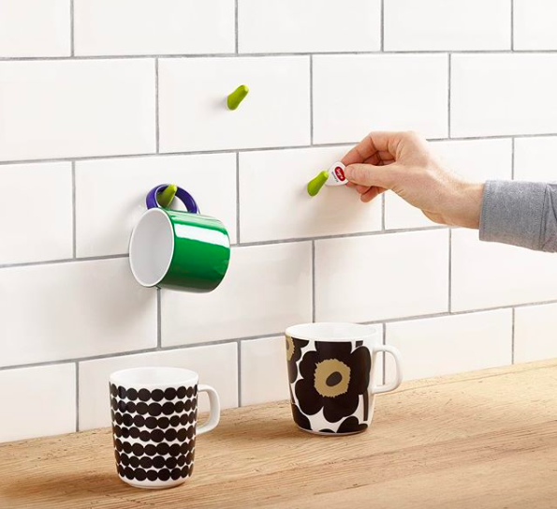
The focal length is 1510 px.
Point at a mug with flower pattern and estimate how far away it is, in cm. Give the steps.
Pixel: (335, 376)
Edge pixels: (330, 434), (339, 323)
Span in the image = √((339 - 330)² + (434 - 323)²) = 111 px
Real span ≈ 10.3 cm
Depth = focal length · real span / span in the image = 1510 · 10.3 / 111 = 140.1 cm
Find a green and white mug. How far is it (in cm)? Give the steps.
Pixel: (179, 247)
Edge pixels: (138, 222), (225, 274)
Span in the image = √((225 - 138)² + (274 - 222)²) = 101 px
Real span ≈ 9.2 cm
Depth = focal length · real span / span in the image = 1510 · 9.2 / 101 = 137.5 cm
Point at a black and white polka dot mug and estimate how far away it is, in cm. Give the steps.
Pixel: (157, 424)
Edge pixels: (150, 486), (164, 367)
Span in the image = √((164 - 150)² + (486 - 367)²) = 120 px
Real span ≈ 10.1 cm
Depth = focal length · real span / span in the image = 1510 · 10.1 / 120 = 127.1 cm
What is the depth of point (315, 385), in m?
1.401
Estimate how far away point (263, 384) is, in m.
1.514
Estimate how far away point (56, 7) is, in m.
1.362
